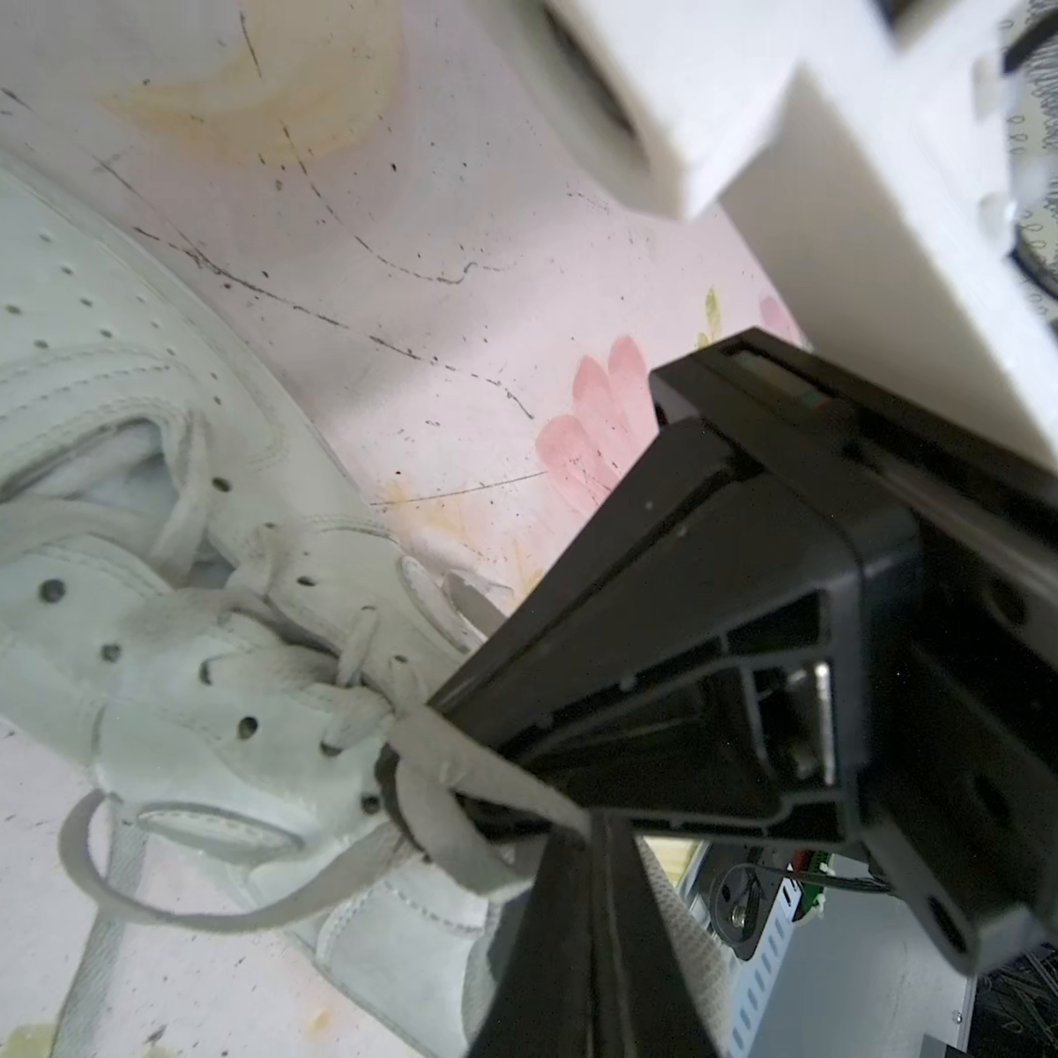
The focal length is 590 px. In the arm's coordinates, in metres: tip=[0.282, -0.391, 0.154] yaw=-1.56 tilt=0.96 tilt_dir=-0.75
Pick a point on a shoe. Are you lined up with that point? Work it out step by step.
Shoe: at (50, 490)
Spot straight below the gripper: (286, 736)
Error right in the image ~ -0.067 m
Error up in the image ~ 0.056 m
Image right, in the arm's axes = (cos(yaw), sin(yaw)) = (cos(-1.56), sin(-1.56)) = (0.011, -1.000)
Image up, in the arm's axes = (-sin(yaw), cos(yaw)) = (1.000, 0.011)
Move = error right * image right + error up * image up = -0.067 * (0.011, -1.000) + 0.056 * (1.000, 0.011) = (0.055, 0.068) m
Goal = tip + move = (0.282, -0.391) + (0.055, 0.068) = (0.337, -0.323) m
Length of the move = sqrt(0.055**2 + 0.068**2) = 0.087 m
Lined up (within 0.02 m)? 0.087 >= 0.02, so no
